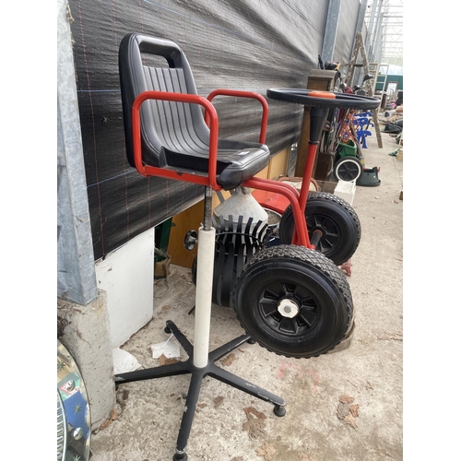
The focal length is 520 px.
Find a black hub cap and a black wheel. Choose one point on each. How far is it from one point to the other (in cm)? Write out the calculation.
Black hub cap: at (294, 298), depth ≈ 119.6 cm
Black wheel: at (293, 301), depth ≈ 118.5 cm
Difference across the image ≈ 0.8 cm
Depth difference = 119.6 - 118.5 = 1.1 cm
Distance = √(difference across the image² + depth difference²) = √(0.8² + 1.1²) = 1.4 cm
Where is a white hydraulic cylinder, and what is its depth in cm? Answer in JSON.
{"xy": [203, 295], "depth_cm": 138.6}
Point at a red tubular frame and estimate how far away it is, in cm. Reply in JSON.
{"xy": [212, 154], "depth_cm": 110.4}
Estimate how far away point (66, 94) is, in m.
1.098
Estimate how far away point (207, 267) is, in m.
1.352
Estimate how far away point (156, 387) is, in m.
1.619
